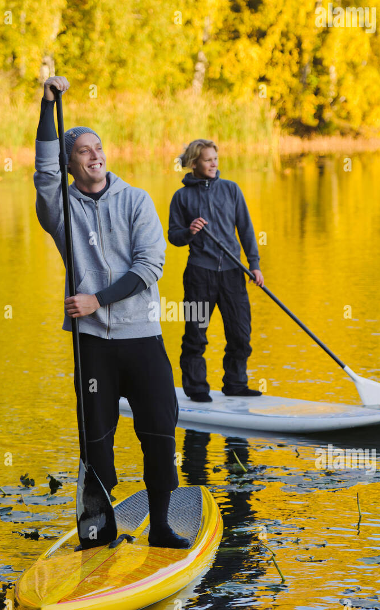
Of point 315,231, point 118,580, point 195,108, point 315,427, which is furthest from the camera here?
point 195,108

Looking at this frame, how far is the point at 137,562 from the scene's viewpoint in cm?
1050

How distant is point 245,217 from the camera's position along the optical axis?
55.4 feet

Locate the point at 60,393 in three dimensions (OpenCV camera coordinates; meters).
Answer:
(-0.99, 0.68, 18.82)

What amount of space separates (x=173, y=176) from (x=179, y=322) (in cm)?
3452

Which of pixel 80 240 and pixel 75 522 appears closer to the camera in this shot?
pixel 80 240

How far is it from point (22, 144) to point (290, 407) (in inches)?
1858

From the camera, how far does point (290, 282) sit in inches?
1170

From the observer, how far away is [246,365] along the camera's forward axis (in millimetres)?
19451

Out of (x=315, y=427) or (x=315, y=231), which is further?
(x=315, y=231)

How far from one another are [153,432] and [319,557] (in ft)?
4.30

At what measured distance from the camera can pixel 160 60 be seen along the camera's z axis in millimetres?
79550

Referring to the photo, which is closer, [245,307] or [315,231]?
[245,307]

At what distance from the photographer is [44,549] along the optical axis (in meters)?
11.7

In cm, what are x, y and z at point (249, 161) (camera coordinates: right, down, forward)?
(171, -410, 7057)

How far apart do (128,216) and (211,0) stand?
2756 inches

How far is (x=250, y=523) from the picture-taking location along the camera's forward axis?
41.1ft

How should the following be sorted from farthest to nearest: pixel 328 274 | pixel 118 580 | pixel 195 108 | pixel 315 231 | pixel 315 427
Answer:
pixel 195 108, pixel 315 231, pixel 328 274, pixel 315 427, pixel 118 580

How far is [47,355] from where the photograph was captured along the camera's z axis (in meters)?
21.7

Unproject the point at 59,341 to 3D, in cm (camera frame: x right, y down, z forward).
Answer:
(-121, 34, 2295)

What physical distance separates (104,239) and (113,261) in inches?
4.0

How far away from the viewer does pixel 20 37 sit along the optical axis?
7291cm

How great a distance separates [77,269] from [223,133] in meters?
60.5
